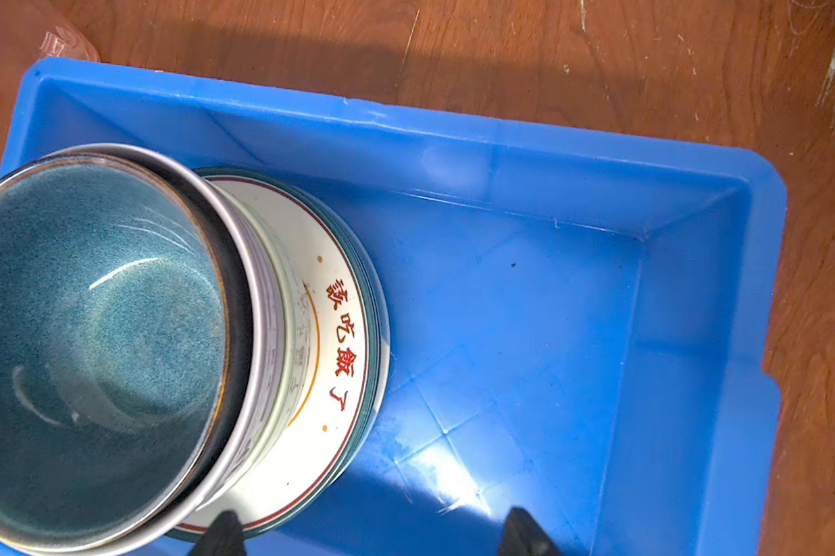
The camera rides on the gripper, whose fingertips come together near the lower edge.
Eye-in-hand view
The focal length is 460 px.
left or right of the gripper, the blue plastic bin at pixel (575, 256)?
Easy: right.
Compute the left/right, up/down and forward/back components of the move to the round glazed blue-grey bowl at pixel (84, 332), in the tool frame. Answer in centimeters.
It's 14.5 centimeters to the left, 4.2 centimeters down and 13.7 centimeters forward.
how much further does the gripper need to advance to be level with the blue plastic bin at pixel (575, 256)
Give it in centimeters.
Estimated 18.3 centimeters.
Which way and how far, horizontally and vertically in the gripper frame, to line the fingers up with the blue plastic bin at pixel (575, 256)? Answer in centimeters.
To center the blue plastic bin at pixel (575, 256) on the tool axis, the gripper moves 12.4 centimeters to the right and 2.4 centimeters down.
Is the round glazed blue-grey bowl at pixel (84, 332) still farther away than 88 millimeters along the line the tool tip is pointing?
yes
